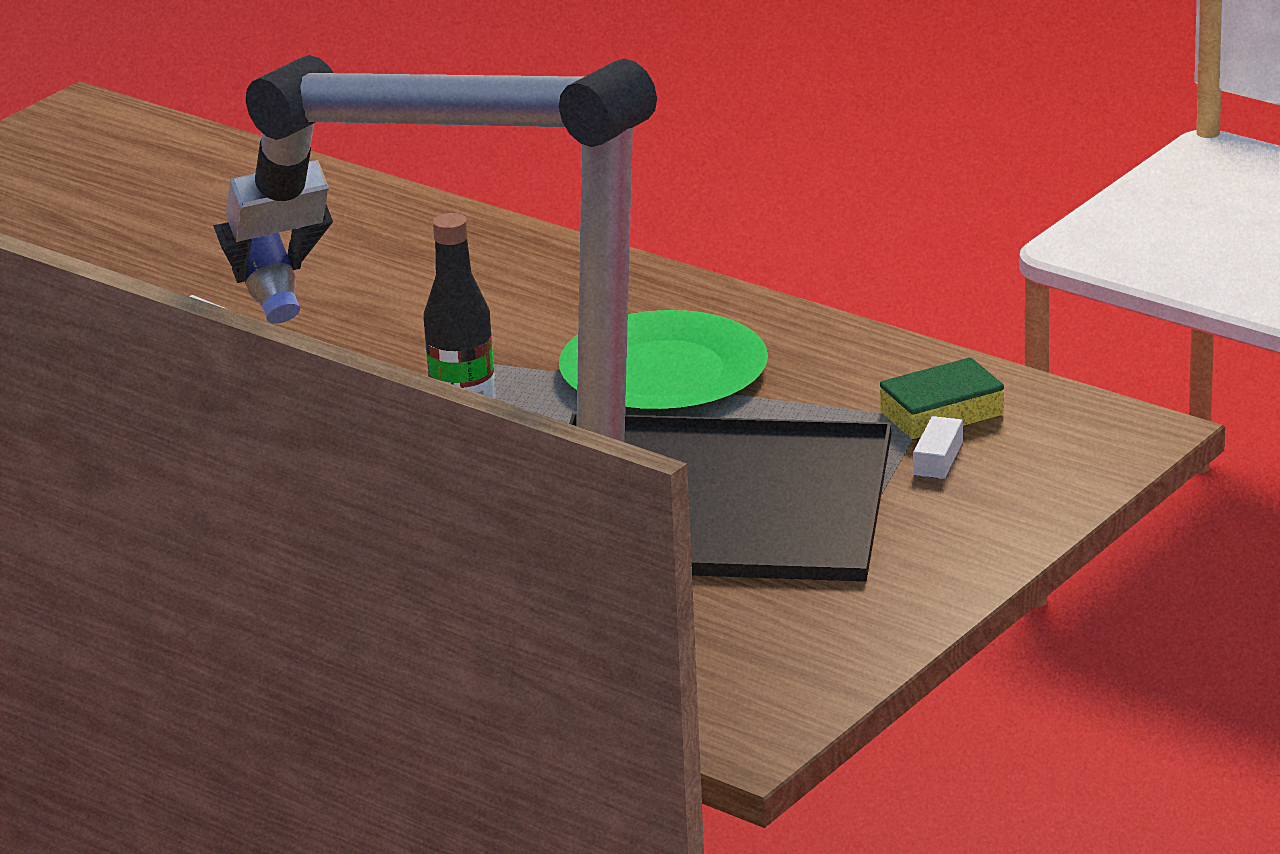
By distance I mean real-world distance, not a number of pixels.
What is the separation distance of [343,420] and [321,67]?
12.19 inches

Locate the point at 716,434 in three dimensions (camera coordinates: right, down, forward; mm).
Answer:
(70, 7, 3621)

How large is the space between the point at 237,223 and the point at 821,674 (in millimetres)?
614

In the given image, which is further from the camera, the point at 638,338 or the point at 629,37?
the point at 629,37

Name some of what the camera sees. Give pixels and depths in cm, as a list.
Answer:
- box (938, 447): 353.9 cm
- bottle (272, 279): 337.7 cm

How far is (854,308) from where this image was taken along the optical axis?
5.361 metres

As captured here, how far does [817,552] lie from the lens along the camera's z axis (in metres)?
3.430

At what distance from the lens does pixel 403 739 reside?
3175 mm

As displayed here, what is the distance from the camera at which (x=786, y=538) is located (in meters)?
3.453

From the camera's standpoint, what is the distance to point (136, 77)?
6.146 metres

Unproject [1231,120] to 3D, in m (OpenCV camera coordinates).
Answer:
(0.873, -0.452, 5.834)

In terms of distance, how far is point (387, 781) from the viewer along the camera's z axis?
126.42 inches

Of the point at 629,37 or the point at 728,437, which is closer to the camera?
the point at 728,437

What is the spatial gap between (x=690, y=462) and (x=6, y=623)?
628 millimetres

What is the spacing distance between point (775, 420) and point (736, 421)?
3.6cm

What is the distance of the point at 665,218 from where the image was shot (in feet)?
18.469

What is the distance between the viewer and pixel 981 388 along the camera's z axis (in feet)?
11.854

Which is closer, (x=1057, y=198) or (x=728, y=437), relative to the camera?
(x=728, y=437)
